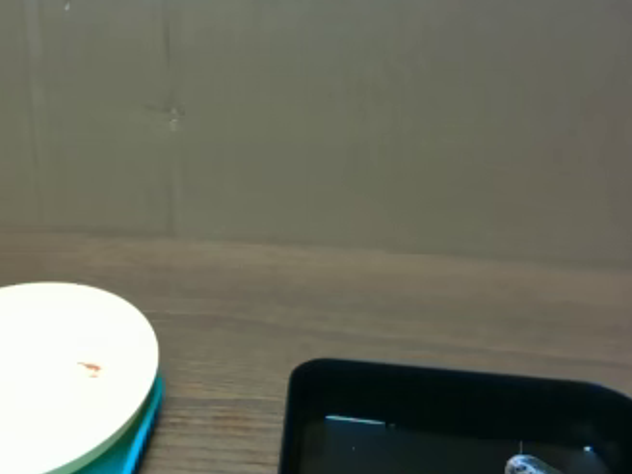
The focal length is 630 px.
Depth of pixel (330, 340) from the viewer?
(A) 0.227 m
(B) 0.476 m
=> B
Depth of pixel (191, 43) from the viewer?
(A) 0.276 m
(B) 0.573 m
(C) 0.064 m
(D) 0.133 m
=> B
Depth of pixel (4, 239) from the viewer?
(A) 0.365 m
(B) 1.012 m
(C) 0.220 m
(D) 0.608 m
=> D
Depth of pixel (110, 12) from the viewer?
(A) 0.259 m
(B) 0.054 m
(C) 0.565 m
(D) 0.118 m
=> C
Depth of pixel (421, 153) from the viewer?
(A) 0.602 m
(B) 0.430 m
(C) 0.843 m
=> A
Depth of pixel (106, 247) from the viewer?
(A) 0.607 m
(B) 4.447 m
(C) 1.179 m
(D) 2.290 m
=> A
